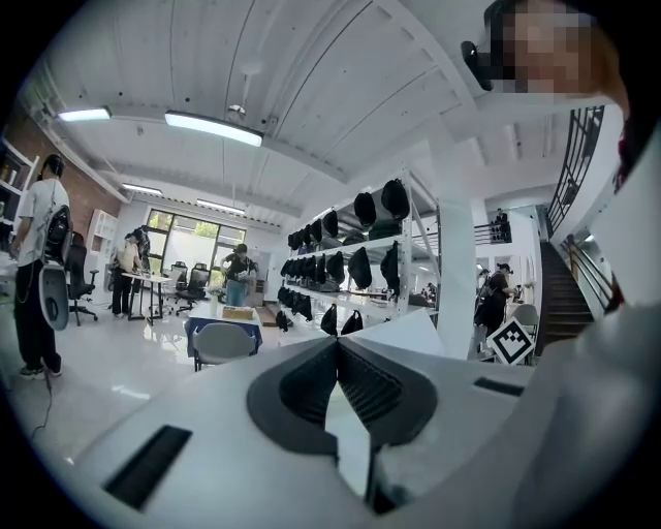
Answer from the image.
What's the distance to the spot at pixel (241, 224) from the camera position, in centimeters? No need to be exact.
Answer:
423cm
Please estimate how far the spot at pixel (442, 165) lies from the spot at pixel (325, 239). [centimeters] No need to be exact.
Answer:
135cm
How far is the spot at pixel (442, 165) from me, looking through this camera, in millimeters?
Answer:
1045mm
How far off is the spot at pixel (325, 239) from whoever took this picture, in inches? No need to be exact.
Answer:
68in
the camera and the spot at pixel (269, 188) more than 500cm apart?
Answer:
No
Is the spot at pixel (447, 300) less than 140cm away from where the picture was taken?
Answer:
Yes
